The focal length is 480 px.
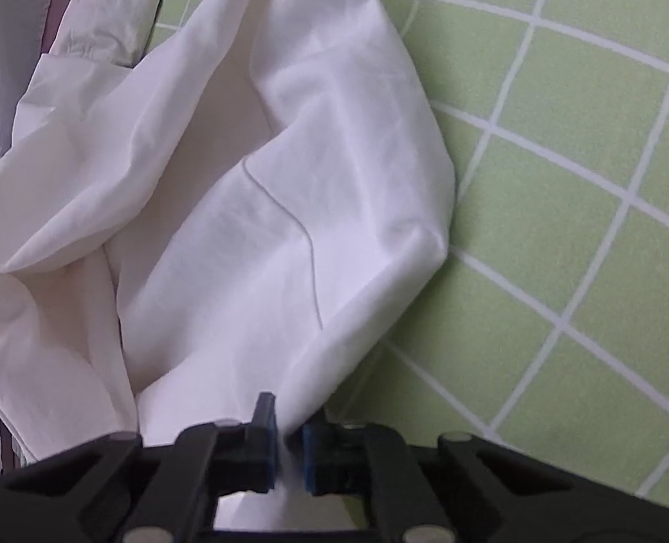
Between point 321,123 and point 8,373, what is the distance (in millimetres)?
166

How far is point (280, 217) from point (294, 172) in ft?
0.06

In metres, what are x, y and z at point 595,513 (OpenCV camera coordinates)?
(0.039, 0.035, 0.057)

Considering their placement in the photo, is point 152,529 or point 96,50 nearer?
point 152,529

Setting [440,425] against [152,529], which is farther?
[440,425]

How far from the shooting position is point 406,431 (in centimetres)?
14.8

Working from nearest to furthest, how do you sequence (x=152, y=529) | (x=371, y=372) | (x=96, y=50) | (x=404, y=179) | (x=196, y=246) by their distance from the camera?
(x=152, y=529)
(x=404, y=179)
(x=371, y=372)
(x=196, y=246)
(x=96, y=50)

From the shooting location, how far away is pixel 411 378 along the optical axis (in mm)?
149

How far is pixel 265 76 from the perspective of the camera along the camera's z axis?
0.511 ft

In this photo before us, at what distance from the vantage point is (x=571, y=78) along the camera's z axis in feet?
0.38

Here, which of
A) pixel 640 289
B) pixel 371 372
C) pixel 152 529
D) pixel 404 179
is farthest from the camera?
pixel 371 372

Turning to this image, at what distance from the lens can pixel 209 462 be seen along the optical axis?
0.08 m

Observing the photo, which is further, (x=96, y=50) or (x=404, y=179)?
(x=96, y=50)

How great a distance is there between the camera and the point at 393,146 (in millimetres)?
138

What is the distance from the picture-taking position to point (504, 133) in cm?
13.1

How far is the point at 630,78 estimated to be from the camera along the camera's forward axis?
10.4cm

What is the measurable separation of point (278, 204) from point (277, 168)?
0.043ft

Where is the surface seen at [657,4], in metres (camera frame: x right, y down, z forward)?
(0.092, -0.074, 0.095)

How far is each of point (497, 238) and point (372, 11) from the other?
8.4cm

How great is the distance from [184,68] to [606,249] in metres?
0.14

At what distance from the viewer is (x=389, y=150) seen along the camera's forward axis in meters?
0.14

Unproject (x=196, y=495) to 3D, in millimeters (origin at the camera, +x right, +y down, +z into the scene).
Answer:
(-20, 34, 65)

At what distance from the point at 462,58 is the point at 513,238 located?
0.06m
